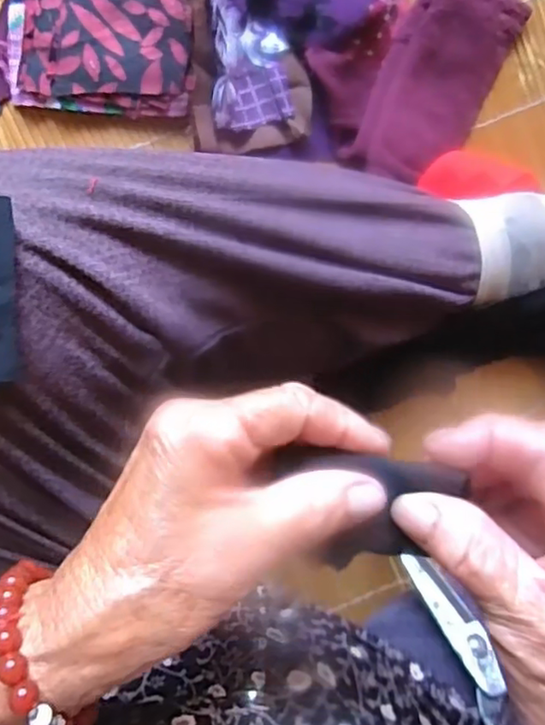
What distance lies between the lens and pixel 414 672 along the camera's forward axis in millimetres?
330

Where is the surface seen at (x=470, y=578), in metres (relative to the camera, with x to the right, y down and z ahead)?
(0.062, 0.066, 0.201)

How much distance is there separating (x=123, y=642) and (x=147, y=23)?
1.037 ft

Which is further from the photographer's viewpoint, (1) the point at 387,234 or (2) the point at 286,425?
(1) the point at 387,234

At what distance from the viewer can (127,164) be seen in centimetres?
26.2

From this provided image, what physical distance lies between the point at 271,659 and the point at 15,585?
133mm

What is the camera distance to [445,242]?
33.7 cm

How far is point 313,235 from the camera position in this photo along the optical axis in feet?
0.97

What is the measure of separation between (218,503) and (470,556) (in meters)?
0.08

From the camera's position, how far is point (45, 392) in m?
0.24

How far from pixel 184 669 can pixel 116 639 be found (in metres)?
0.11

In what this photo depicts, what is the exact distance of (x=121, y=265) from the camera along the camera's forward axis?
9.45 inches

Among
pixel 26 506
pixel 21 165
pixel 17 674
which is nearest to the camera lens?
pixel 17 674

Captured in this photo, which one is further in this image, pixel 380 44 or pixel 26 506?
pixel 380 44

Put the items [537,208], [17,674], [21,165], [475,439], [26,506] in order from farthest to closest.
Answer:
[537,208] → [26,506] → [21,165] → [475,439] → [17,674]

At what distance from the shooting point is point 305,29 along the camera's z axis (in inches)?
13.91

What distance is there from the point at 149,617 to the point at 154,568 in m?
0.01

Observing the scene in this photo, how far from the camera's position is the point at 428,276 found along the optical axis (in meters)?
0.33

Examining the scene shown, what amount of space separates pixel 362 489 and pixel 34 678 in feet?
0.37

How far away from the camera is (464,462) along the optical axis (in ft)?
0.69

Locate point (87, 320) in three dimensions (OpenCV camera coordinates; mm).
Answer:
(-70, -17, 236)

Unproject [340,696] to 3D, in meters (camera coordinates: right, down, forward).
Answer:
(0.029, 0.144, 0.289)
